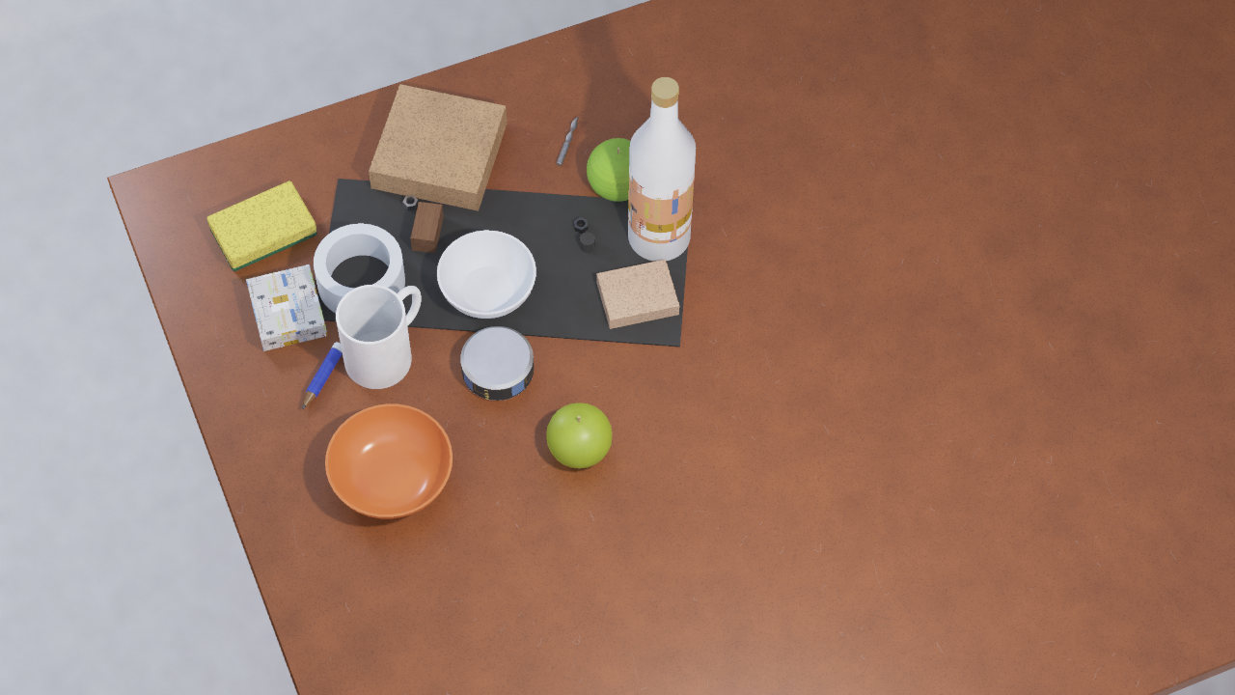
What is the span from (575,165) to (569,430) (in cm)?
41.2

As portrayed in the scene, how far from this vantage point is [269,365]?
9.126 feet

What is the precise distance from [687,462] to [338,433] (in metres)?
0.402

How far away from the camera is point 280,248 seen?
285.6cm

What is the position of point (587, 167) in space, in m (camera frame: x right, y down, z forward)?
(-0.037, -0.219, 2.870)

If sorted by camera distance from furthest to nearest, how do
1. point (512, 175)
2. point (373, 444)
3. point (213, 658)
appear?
point (213, 658), point (512, 175), point (373, 444)

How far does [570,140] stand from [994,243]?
53.7cm

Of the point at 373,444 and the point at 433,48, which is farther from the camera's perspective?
the point at 433,48

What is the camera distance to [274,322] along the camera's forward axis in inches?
109.40

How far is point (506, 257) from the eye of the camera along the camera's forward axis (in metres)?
2.837

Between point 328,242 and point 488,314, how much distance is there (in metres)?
0.215

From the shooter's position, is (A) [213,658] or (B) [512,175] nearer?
(B) [512,175]

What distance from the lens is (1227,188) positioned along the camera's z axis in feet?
9.566

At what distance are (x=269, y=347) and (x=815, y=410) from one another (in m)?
0.647

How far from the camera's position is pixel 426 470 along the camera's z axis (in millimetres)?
2707

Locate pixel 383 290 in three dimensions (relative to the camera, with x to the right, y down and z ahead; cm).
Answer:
(-26.9, -6.6, 271.5)

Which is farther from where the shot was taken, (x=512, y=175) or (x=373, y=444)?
(x=512, y=175)

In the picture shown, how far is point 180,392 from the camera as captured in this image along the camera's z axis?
143.67 inches

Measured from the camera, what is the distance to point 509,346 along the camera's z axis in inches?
108.52

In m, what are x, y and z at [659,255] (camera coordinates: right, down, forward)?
(0.051, -0.111, 2.841)

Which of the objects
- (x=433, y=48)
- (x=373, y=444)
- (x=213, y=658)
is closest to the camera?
(x=373, y=444)

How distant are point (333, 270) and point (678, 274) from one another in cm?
41.6

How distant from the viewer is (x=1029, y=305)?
2.830m
